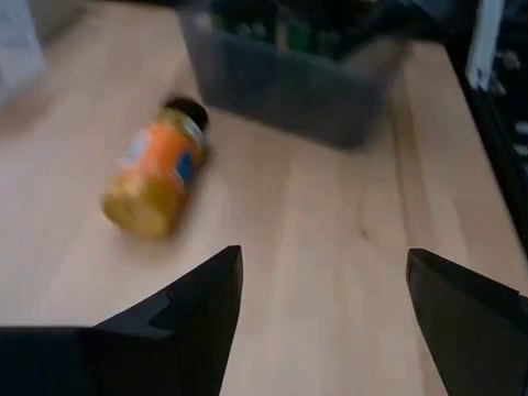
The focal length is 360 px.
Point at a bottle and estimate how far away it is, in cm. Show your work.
Location: (144, 197)
Opposite edges: (129, 150), (191, 181)
Size in pixels = √((191 − 129)² + (181 − 150)²) = 69 px
Physical size ≈ 4.8 cm
Depth = focal length × physical size ÷ size in pixels = 360 × 4.8 ÷ 69 = 25.0 cm
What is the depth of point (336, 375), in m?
0.21
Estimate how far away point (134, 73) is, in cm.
39.7
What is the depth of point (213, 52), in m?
0.31
